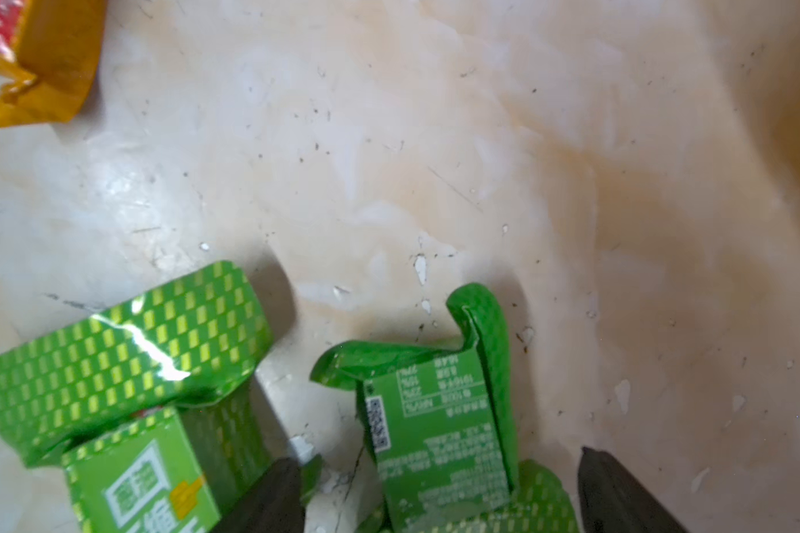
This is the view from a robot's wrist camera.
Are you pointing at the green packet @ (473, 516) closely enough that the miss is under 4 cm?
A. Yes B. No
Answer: A
